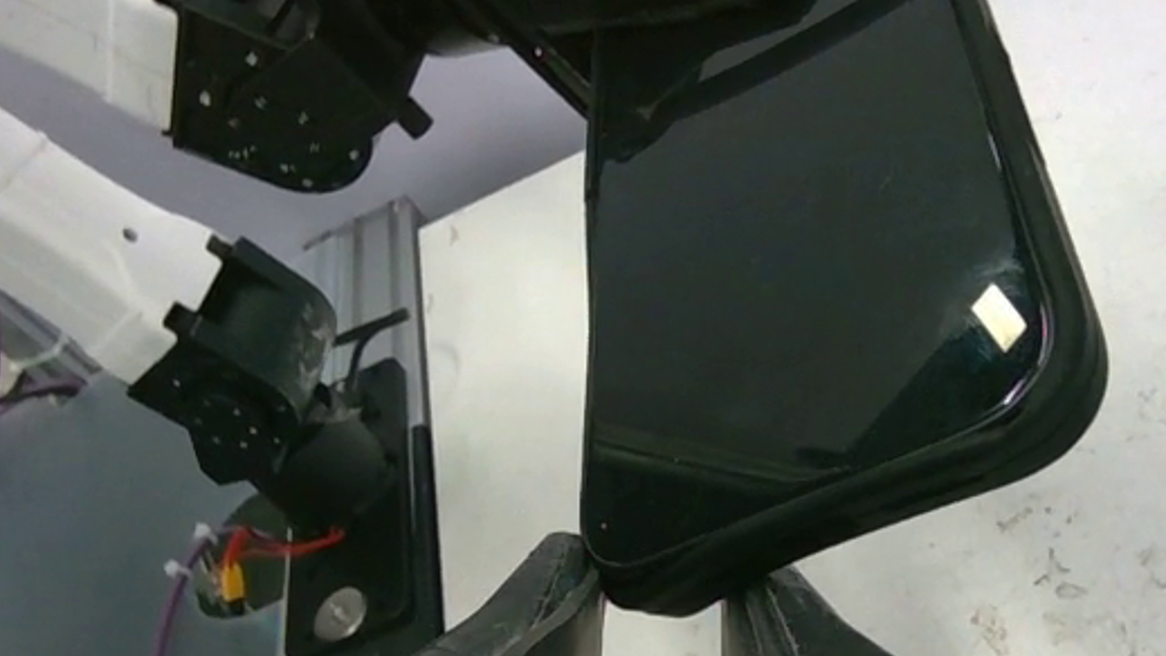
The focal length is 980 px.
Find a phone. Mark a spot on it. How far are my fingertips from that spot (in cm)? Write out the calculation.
Where the fingertips would meet: at (660, 563), depth ≈ 14.9 cm
Phone: at (850, 342), depth ≈ 12.2 cm
Forward = object depth - fingertip depth = 12.2 - 14.9 = -2.7 cm
Right of the fingertips ≈ 2.4 cm
Down from the fingertips ≈ -3.1 cm
Straight-line distance = √(forward² + right² + down²) = √((-2.7)² + 2.4² + (-3.1)²) = 4.8 cm
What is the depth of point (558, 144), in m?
0.73
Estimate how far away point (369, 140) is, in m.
0.32
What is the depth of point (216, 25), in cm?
29.2
